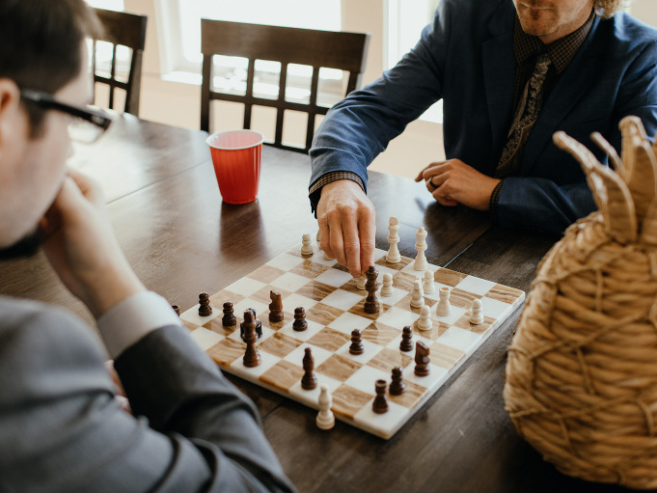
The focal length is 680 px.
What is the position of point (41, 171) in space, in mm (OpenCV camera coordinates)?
(-306, -80, 722)

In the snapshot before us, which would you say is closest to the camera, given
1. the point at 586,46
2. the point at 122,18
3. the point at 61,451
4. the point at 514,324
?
the point at 61,451

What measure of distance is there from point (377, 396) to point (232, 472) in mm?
304

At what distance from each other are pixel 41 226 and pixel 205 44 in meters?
1.54

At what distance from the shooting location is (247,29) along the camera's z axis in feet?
7.51

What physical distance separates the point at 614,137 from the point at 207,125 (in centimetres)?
138

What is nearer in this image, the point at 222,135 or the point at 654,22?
the point at 222,135

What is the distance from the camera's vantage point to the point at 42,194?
745mm

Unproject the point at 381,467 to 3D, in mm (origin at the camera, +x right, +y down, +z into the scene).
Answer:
(69, 286, 886)

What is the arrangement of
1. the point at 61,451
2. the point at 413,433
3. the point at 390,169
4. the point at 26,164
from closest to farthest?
the point at 61,451 < the point at 26,164 < the point at 413,433 < the point at 390,169

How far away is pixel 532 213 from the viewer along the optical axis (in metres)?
1.55

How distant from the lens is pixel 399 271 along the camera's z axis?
139 centimetres

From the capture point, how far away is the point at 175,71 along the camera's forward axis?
14.6 ft

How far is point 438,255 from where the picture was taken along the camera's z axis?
4.83 ft

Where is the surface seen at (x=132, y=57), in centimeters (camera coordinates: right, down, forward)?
(-72, -70, 249)

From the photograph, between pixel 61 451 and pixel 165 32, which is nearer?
pixel 61 451

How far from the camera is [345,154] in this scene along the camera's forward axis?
66.7 inches

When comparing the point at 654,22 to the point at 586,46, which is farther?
the point at 654,22

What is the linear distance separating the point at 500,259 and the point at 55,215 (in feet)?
2.95

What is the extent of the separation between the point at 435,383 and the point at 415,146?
106 inches

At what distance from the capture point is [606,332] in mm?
742

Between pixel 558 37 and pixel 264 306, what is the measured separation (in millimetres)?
1073

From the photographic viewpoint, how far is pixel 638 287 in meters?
0.73
